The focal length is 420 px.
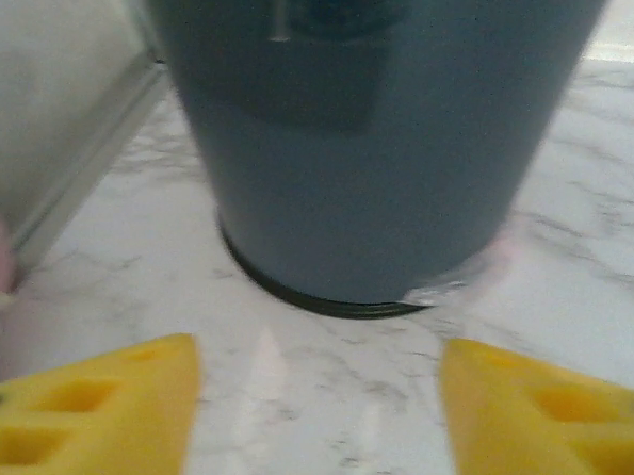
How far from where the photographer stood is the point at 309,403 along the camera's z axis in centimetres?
25.0

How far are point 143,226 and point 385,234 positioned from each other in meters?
0.216

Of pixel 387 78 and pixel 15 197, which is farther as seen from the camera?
pixel 15 197

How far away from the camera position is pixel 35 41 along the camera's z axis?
14.84 inches

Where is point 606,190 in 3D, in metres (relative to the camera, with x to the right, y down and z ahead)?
(0.231, -0.038, 0.328)

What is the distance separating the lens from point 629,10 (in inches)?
15.07

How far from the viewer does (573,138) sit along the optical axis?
36.3 centimetres

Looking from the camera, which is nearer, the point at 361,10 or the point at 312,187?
the point at 361,10

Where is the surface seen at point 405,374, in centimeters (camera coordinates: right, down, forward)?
(5.4, 8.4, 25.7)

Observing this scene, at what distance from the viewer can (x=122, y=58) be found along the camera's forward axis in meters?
0.489

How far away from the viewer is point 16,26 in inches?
14.02

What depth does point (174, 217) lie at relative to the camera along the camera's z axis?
33.9 centimetres

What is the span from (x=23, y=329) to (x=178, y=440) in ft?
0.900

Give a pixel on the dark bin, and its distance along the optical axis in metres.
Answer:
(381,134), 0.158 metres

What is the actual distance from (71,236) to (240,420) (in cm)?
20.7

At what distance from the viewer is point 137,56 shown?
514 mm

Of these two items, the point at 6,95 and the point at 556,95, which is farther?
the point at 6,95

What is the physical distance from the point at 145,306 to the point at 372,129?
0.714 ft
